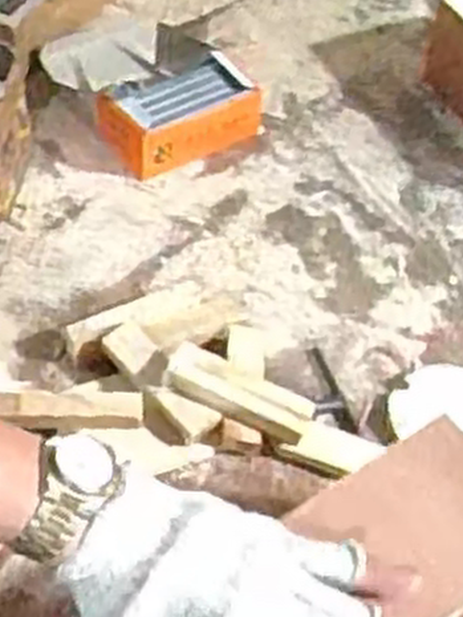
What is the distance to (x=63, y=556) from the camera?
44.4 centimetres

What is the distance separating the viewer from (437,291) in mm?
739

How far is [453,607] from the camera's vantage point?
0.48 metres

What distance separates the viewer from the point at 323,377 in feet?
2.26

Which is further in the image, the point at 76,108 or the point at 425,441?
the point at 76,108

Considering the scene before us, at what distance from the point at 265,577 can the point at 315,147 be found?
452 millimetres

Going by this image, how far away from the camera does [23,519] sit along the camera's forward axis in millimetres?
433

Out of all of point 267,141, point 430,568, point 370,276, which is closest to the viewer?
point 430,568

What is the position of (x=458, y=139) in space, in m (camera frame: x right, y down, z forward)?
(0.183, -0.136, 0.816)

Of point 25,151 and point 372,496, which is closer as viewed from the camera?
point 372,496

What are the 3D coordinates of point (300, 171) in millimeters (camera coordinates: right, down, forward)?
(55, -108, 808)

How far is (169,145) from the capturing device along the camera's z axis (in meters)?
0.79

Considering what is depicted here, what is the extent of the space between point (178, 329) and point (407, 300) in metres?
0.17

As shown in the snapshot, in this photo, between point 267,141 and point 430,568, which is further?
point 267,141

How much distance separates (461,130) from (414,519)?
412 mm

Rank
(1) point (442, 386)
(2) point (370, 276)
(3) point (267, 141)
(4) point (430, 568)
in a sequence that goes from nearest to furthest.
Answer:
1. (4) point (430, 568)
2. (1) point (442, 386)
3. (2) point (370, 276)
4. (3) point (267, 141)

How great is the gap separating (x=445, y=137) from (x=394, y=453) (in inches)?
14.80

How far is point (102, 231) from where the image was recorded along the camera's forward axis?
774 mm

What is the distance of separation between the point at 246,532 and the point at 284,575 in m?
0.03

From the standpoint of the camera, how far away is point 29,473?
43.6 cm

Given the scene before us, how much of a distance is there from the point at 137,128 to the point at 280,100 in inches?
5.56

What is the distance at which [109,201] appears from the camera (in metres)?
0.79

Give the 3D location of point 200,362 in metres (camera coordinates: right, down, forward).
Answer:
(-0.019, 0.035, 0.654)
